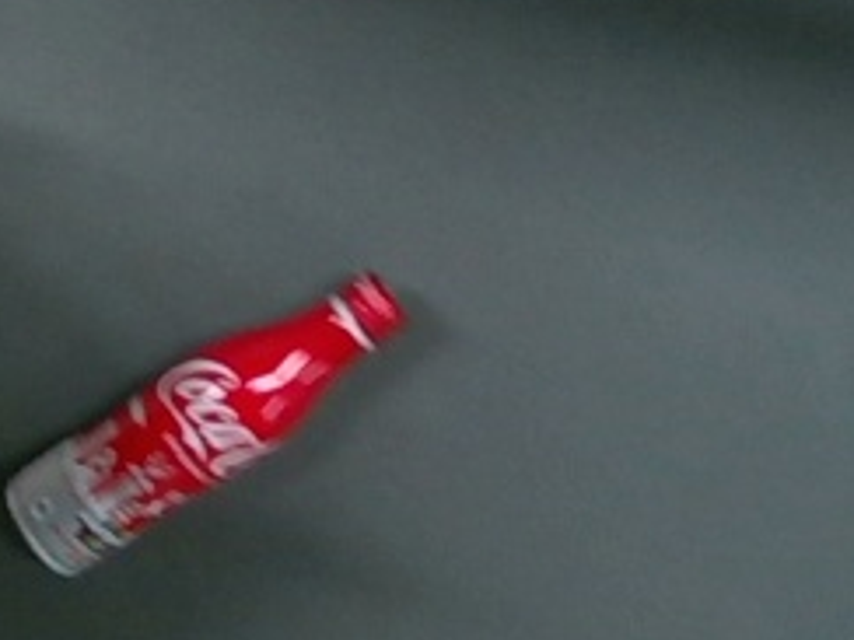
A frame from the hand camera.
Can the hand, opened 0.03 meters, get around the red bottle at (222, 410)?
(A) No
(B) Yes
(A) No

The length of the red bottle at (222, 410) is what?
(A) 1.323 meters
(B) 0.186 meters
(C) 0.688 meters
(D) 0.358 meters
(B) 0.186 meters

